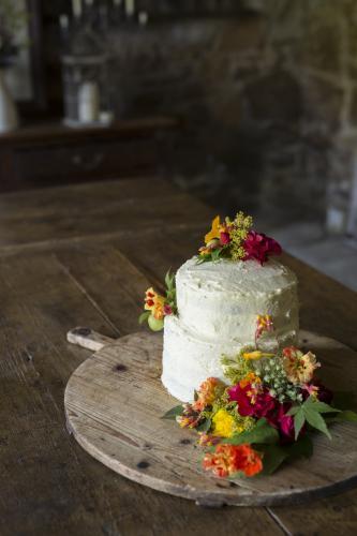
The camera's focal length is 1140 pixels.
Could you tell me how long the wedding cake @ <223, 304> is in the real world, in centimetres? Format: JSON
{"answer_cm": 24}
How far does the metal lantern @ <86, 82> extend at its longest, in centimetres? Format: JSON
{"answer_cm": 29}
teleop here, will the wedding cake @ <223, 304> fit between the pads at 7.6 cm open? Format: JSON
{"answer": false}
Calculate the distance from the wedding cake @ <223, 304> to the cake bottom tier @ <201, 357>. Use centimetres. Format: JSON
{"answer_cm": 8}
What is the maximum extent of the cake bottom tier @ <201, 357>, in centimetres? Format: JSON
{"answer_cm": 19}
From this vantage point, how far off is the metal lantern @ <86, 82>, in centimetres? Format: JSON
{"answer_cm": 346}
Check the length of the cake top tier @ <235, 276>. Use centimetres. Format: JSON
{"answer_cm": 16}
